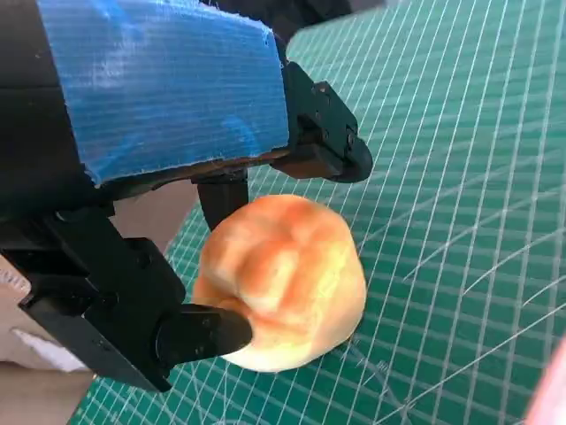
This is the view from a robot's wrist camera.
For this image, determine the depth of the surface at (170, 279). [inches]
3.5 in or so.
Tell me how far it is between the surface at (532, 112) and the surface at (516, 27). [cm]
approx 7.3 cm
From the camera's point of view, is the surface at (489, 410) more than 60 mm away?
yes
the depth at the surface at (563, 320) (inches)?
Estimated at 4.6 in.
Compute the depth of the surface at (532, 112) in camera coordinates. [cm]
Approximately 16.5 cm.
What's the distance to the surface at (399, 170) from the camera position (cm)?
The camera is 18.7 cm from the surface at (399, 170).
